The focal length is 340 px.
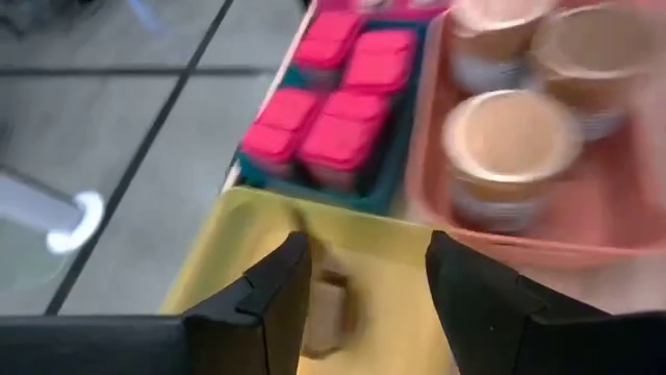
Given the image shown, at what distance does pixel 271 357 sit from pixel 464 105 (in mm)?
171

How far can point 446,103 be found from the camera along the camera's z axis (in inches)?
10.41

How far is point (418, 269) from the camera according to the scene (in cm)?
26.4

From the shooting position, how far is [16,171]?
75.63 inches

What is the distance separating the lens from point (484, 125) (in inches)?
7.13

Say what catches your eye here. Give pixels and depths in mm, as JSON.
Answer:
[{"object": "yellow tray", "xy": [234, 245], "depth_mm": 290}, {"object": "blue tray", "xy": [390, 182], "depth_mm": 245}]

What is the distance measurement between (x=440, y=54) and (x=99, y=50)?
9.334ft

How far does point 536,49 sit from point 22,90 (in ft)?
10.61

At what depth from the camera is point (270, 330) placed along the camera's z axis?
0.06 meters

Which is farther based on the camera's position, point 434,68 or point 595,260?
point 434,68

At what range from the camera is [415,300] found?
0.836 feet

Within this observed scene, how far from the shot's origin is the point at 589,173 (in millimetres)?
264

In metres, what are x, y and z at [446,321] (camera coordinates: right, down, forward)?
(0.029, 0.034, 0.088)

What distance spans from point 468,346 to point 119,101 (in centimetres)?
237.3

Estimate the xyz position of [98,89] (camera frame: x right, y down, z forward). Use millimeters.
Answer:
(-1494, -638, 2093)

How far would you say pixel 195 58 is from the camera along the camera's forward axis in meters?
1.97

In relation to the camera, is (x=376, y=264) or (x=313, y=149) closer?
(x=313, y=149)

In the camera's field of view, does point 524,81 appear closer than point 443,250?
No
